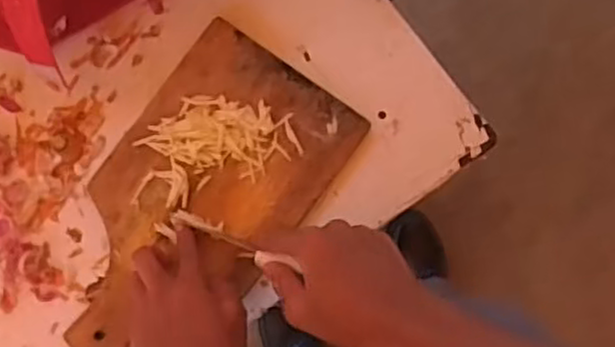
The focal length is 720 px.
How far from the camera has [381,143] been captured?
0.617m

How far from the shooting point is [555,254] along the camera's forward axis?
1.369 metres

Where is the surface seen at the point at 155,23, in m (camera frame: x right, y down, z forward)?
(-0.137, -0.134, 0.641)

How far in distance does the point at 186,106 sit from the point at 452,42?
33.68 inches

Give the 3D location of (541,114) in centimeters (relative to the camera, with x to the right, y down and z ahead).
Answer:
(42.7, -10.8, 134.1)

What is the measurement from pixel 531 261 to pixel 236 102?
92.0cm

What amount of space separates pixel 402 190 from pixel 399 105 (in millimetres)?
73

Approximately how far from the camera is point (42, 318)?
0.618 m

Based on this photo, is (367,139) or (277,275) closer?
(277,275)

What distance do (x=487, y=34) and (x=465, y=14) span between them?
56 millimetres

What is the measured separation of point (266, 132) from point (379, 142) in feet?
0.319

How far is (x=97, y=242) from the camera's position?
62.3 centimetres

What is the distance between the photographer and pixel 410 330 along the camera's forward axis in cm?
44.4

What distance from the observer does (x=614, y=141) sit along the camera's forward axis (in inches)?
53.54

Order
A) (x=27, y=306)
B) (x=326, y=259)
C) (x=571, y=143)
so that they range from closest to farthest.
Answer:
(x=326, y=259), (x=27, y=306), (x=571, y=143)

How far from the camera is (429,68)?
62.0 cm

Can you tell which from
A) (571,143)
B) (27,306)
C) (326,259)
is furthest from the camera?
(571,143)

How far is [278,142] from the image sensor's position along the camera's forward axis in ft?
1.990

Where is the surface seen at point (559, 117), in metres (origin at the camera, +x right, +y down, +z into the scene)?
(0.461, -0.103, 1.347)

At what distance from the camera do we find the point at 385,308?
46.1cm

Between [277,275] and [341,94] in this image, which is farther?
[341,94]

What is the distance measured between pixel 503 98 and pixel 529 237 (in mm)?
263
